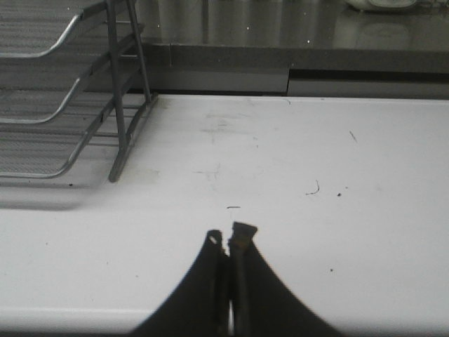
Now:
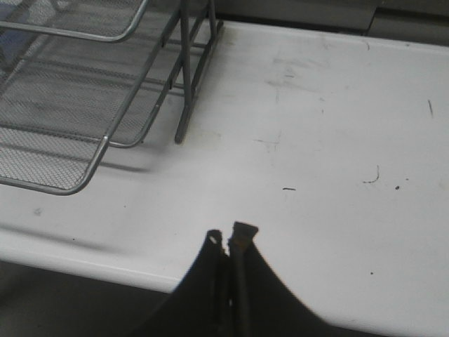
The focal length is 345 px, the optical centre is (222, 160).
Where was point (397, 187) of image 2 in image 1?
[339, 194]
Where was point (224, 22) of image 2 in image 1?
[159, 94]
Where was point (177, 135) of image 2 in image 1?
[111, 174]
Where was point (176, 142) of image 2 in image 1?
[110, 181]
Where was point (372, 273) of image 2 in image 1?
[331, 270]
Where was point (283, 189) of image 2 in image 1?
[228, 207]
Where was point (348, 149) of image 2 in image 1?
[286, 171]
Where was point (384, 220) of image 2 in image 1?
[334, 222]
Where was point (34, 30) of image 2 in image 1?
out of view
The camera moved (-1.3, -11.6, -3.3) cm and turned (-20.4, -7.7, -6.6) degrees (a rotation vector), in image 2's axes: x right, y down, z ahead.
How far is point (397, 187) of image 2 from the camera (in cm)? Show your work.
Match in image 1: (339, 194)
Lens distortion: small
Corrected for the turn = (339, 194) rotated by (20.4, 7.7, 6.6) degrees = (399, 85)
Disparity in y = 85 - 187 = -102 px
Pixels from centre = 85 - 160 = -75 px
Depth = (focal length * move down - pixels from centre * move ahead) / disparity = (345 * (-11.6) - (-75) * (-3.3)) / (-102) = (-4002 - 247.5) / (-102) = -4249.5 / (-102) = 41.7 cm
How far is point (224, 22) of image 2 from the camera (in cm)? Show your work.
Match in image 1: (159, 94)
Lens distortion: small
Corrected for the turn = (159, 94) rotated by (20.4, 7.7, 6.6) degrees = (217, -52)
Disparity in y = -52 - 22 = -74 px
Pixels from centre = -52 - 160 = -212 px
Depth = (focal length * move down - pixels from centre * move ahead) / disparity = (345 * (-11.6) - (-212) * (-3.3)) / (-74) = (-4002 - 699.6) / (-74) = -4701.6 / (-74) = 63.5 cm
